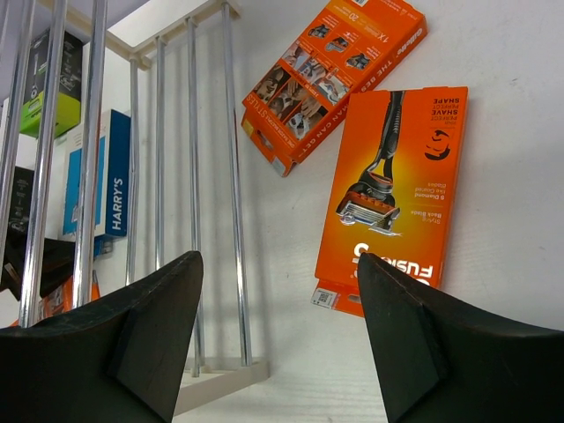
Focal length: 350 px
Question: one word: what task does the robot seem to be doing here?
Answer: Picking

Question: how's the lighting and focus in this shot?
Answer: Evenly lit, mostly sharp

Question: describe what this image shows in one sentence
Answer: A black two-fingered gripper is over a pale surface with two orange razor boxes on it, next to a rack with metal bars that has more boxes behind it.

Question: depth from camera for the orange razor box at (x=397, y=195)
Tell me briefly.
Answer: Maybe 0.279 m.

